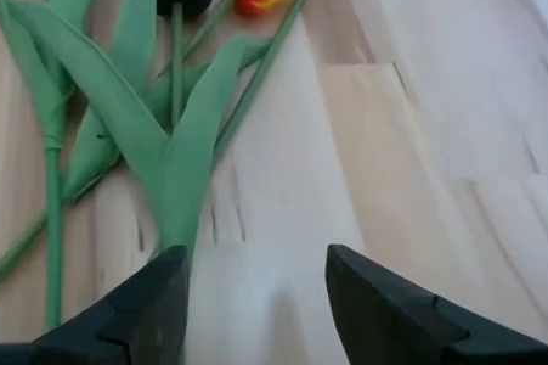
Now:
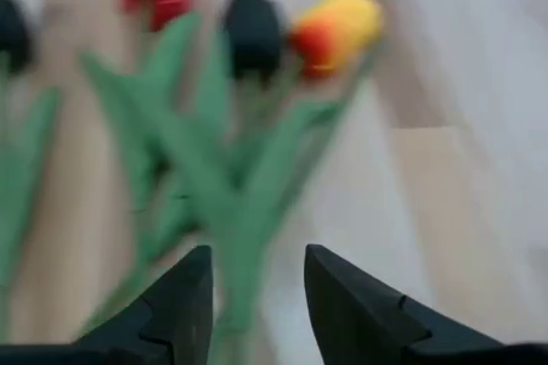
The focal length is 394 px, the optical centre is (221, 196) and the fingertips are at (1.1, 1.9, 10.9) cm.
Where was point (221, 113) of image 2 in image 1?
[146, 49]
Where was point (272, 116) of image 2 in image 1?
[202, 53]
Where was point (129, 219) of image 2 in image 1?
[37, 158]
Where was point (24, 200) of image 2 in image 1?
out of view
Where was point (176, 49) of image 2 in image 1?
out of view
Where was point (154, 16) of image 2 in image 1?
out of view
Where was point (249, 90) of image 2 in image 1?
[176, 26]
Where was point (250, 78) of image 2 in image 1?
[177, 14]
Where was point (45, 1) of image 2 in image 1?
out of view
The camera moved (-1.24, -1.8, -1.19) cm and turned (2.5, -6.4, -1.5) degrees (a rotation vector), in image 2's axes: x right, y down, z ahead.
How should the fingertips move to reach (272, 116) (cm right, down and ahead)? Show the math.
In image 1: (202, 53)
Lens distortion: small
With the camera's turn undone = (202, 53) rotated by (-2.5, 6.4, 1.5) degrees = (249, 72)
Shift in y = 72 − 116 = -44 px
Pixels from centre = 72 − 196 = -124 px
Depth = (focal length × move down − pixels from centre × move ahead) / shift = (394 × (-1.8) − (-124) × (-1.19)) / (-44) = (-709.2 − 147.56) / (-44) = -856.76 / (-44) = 19.5 cm
Right of the camera = (x − centre x) × depth / focal length = (272 − 221) × 19.5 / 394 = 2.5 cm
Down from the camera = (y − centre y) × depth / focal length = (116 − 196) × 19.5 / 394 = -4.0 cm
Offset = (right, down, depth) − fingertips = (2.5, -4.0, 19.5) − (1.1, 1.9, 10.9) = (1.4, -5.9, 8.6) cm
Would the fingertips close on that exact spot? no
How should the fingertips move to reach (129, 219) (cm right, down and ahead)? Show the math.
In image 1: (37, 158)
Lens distortion: small
With the camera's turn undone = (37, 158) rotated by (-2.5, 6.4, 1.5) degrees = (89, 173)
Shift in y = 173 − 219 = -46 px
Pixels from centre = 173 − 196 = -23 px
Depth = (focal length × move down − pixels from centre × move ahead) / shift = (394 × (-1.8) − (-23) × (-1.19)) / (-46) = (-709.2 − 27.37) / (-46) = -736.57 / (-46) = 16.0 cm
Right of the camera = (x − centre x) × depth / focal length = (129 − 221) × 16.0 / 394 = -3.7 cm
Down from the camera = (y − centre y) × depth / focal length = (219 − 196) × 16.0 / 394 = 0.9 cm
Offset = (right, down, depth) − fingertips = (-3.7, 0.9, 16.0) − (1.1, 1.9, 10.9) = (-4.8, -1.0, 5.1) cm
Would the fingertips close on that exact spot? no
